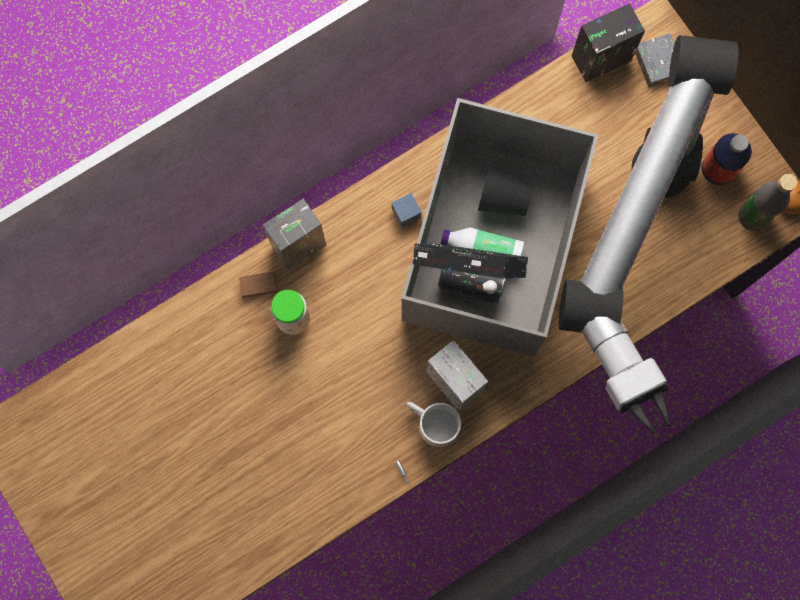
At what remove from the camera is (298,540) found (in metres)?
2.371

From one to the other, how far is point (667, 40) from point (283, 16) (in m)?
1.213

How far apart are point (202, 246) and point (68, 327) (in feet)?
1.248

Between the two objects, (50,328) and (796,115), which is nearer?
(796,115)

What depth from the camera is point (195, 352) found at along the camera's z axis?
8.008 feet

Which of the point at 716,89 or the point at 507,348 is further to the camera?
the point at 507,348

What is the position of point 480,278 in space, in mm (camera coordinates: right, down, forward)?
(150, -40, 2397)

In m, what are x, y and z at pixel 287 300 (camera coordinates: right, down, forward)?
(-0.204, 0.001, 2.333)

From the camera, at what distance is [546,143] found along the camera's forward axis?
2.395 m

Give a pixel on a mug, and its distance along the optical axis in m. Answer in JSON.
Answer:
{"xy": [437, 423], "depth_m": 2.409}

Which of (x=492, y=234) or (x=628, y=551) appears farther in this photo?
(x=628, y=551)

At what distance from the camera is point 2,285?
2644 millimetres

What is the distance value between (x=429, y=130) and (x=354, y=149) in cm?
22.3

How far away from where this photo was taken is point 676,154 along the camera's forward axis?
7.204ft

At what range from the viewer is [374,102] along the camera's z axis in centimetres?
299.0

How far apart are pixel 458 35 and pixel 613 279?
3.068 feet

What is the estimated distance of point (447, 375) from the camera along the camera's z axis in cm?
228.5

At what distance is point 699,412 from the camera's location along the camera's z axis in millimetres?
3175
